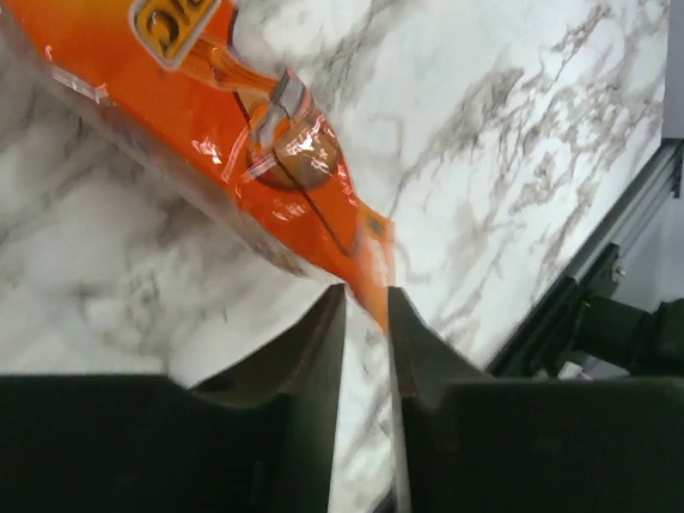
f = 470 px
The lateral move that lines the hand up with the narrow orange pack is 5.0 centimetres to the left.
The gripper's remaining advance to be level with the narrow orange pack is 1.8 centimetres.
